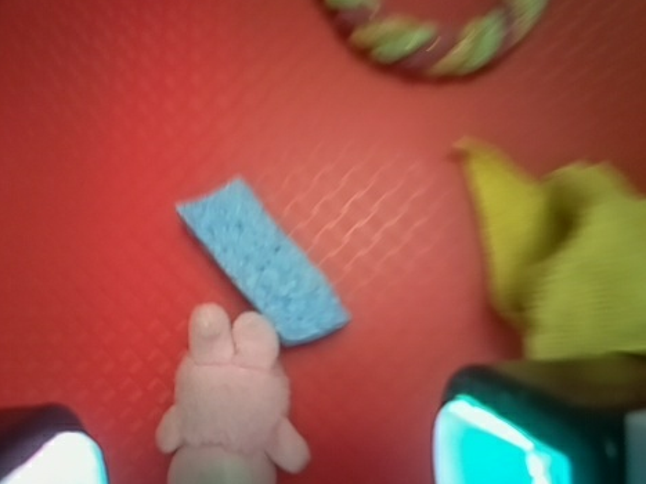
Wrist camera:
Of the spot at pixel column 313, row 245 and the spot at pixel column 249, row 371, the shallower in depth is the spot at pixel column 249, row 371.
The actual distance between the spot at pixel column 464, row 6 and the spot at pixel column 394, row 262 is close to 4.5 inches.
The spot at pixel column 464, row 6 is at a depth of 7.9 inches.
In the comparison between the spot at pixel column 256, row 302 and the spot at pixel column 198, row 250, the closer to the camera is the spot at pixel column 256, row 302.
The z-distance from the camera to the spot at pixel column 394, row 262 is 7.1 inches.
